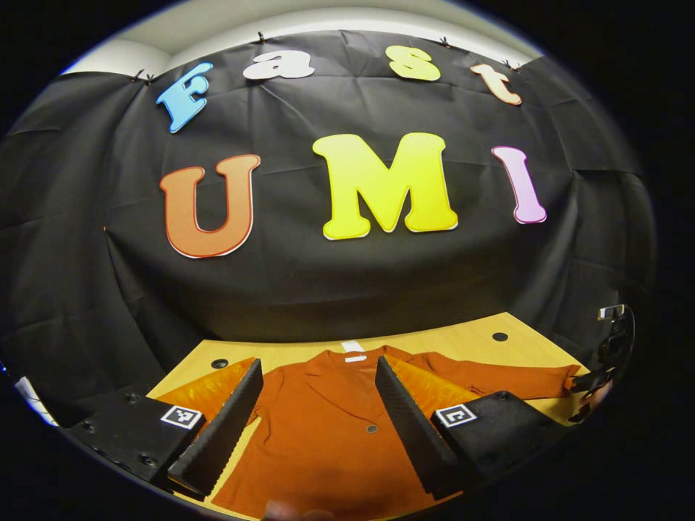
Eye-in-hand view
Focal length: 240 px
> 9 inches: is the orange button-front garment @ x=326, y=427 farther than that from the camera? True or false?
true
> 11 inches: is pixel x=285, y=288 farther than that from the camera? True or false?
true
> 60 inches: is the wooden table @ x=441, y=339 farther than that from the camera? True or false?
false
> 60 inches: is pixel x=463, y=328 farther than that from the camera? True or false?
false
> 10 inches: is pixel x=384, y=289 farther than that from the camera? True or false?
true
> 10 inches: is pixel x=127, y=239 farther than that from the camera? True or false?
true
